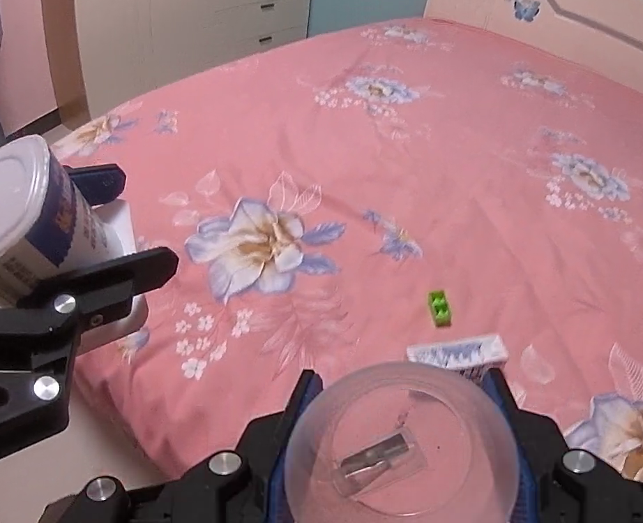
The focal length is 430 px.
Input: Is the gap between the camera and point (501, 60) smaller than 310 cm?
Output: yes
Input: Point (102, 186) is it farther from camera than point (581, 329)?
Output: no
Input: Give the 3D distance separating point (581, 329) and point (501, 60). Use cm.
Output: around 139.7 cm
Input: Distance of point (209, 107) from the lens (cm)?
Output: around 99.4 cm
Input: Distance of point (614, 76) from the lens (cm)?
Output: around 154.5 cm
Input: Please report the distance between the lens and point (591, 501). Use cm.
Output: around 5.6 cm
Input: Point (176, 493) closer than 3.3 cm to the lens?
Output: no
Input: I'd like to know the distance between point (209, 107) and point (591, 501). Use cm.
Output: around 108.1 cm
